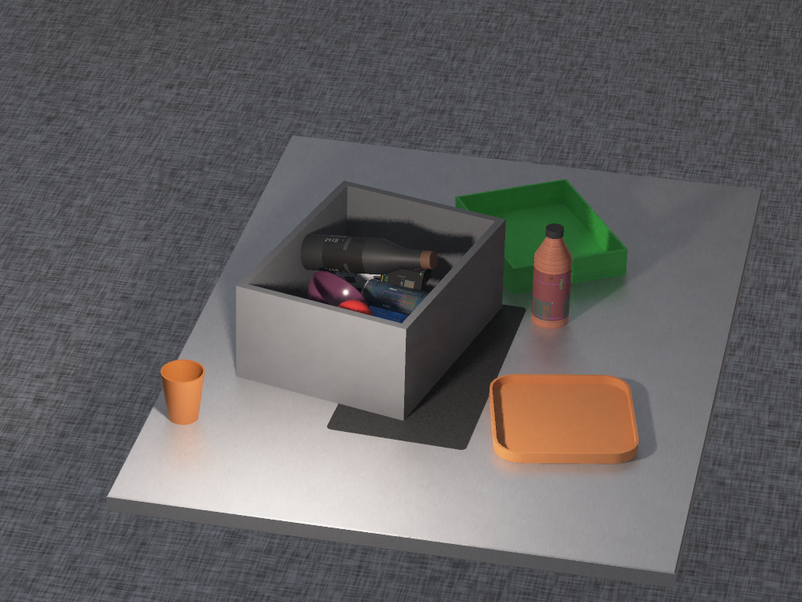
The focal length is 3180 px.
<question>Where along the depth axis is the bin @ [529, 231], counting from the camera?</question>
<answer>561 centimeters.</answer>
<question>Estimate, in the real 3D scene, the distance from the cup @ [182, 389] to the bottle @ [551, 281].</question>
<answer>68 centimeters.</answer>
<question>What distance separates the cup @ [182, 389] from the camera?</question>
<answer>501 centimeters.</answer>
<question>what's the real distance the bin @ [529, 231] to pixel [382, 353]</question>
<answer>67 centimeters.</answer>
